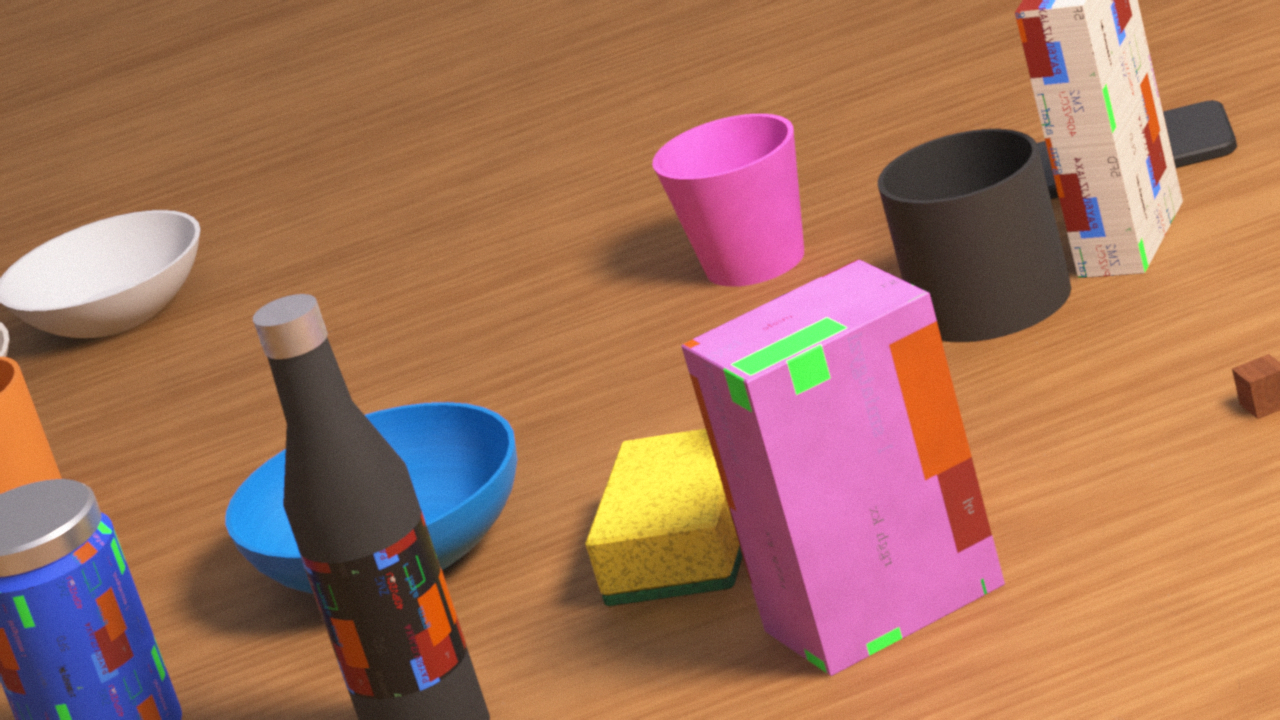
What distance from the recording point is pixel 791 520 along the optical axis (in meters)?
1.689

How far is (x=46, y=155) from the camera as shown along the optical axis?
2661 mm

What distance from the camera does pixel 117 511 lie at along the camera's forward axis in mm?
2093

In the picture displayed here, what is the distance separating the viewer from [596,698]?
1764 mm

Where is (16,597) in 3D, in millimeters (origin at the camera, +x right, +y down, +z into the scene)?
(-297, 113, 1770)

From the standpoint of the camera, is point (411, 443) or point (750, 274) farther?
point (750, 274)

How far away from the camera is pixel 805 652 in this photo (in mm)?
1739

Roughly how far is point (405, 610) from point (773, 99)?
750 mm

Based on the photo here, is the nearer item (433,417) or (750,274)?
(433,417)

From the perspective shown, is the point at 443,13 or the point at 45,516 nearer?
the point at 45,516

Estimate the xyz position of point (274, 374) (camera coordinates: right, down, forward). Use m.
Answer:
(-0.166, 0.007, 1.685)

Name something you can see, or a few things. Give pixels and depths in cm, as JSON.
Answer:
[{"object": "bowl", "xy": [103, 274], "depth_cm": 239.1}, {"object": "block", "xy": [1258, 385], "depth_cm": 182.8}]

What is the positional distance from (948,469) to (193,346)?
2.282 feet

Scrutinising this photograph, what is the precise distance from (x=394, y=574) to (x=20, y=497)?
218mm

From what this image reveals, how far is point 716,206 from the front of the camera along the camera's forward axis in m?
2.108

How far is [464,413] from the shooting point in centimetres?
197.8

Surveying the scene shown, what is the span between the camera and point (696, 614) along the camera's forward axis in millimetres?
1810

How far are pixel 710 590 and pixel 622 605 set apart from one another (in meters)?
0.046
